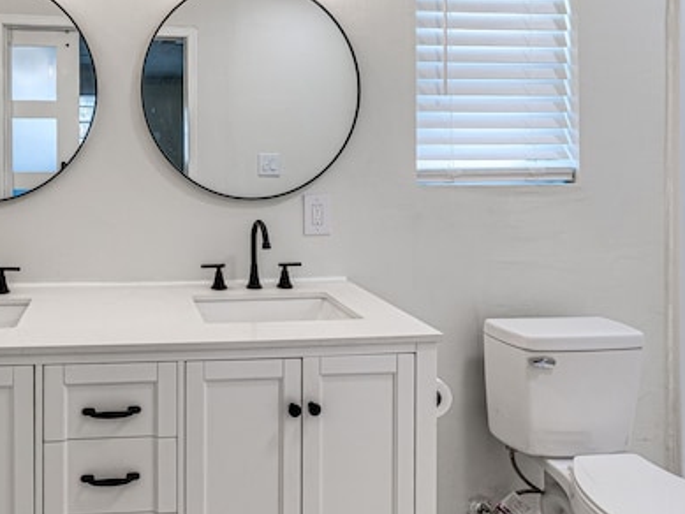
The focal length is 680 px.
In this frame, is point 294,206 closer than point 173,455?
No

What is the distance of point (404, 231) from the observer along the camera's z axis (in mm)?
2212

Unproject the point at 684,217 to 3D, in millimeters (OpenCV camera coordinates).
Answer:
(1099, -138, 2363)

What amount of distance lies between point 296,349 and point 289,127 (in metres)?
0.81

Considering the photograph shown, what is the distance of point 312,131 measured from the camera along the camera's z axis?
2084mm

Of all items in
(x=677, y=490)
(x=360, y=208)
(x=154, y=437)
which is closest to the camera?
(x=154, y=437)

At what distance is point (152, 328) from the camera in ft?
5.09

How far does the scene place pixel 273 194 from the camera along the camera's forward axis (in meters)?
2.08

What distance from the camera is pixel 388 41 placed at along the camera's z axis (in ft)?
6.99

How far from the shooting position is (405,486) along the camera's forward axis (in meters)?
1.62

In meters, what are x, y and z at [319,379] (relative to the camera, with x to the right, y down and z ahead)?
(-0.06, 0.27, 1.55)

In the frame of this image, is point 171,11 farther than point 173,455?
Yes

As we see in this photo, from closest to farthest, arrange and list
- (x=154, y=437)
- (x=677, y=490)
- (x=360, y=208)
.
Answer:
(x=154, y=437), (x=677, y=490), (x=360, y=208)

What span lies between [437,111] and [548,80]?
1.27 feet

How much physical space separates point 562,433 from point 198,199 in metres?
1.26

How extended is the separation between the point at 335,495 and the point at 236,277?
759 mm

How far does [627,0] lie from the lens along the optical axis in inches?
90.0

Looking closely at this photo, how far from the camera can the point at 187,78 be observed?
78.2 inches

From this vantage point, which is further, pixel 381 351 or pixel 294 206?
pixel 294 206

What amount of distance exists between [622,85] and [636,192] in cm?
36

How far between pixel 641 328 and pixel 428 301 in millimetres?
727

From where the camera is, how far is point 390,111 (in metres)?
2.16

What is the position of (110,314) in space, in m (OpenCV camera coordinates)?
(-0.59, 0.15, 1.67)
